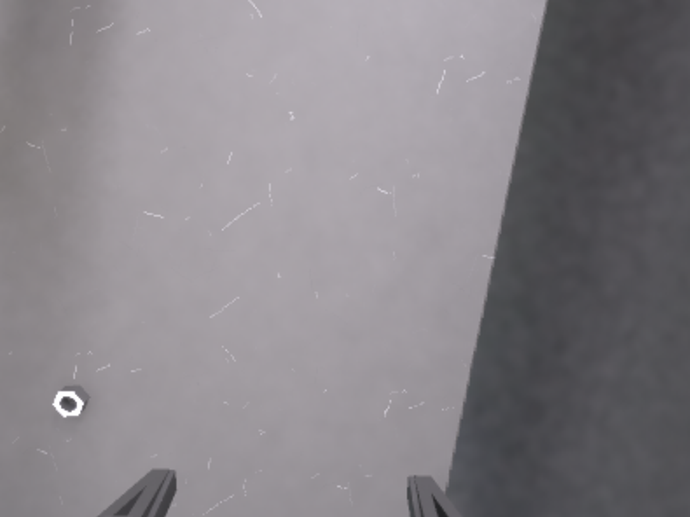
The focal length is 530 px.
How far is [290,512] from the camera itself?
1.362 ft

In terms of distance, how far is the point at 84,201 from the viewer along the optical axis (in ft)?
1.176

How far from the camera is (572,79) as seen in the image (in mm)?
608

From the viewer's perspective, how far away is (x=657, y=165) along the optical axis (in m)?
0.415

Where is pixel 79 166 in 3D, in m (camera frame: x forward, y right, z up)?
(0.353, -0.174, 0.060)

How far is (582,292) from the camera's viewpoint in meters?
0.511

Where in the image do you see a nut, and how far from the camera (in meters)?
[67,406], 0.391 meters

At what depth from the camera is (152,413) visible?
0.396m

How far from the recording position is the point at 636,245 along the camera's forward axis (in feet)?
1.406

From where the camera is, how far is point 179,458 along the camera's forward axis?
0.405m

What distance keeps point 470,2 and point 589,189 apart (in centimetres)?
27.6

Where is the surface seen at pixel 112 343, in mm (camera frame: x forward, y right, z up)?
(383, -167, -61)
